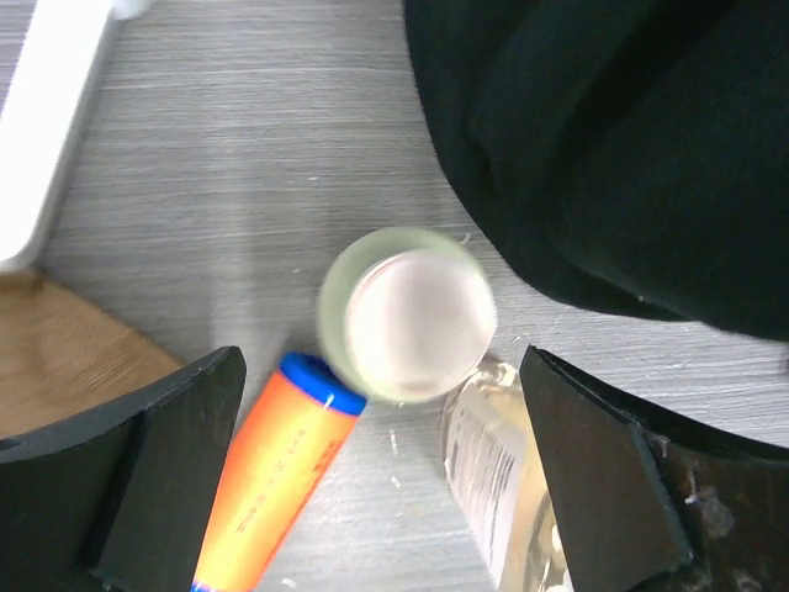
The left/right gap between the gripper fingers and the orange bottle at (x=300, y=422) measures four centimetres to the left.
To be level with the orange bottle at (x=300, y=422), the gripper must still advance three centimetres.
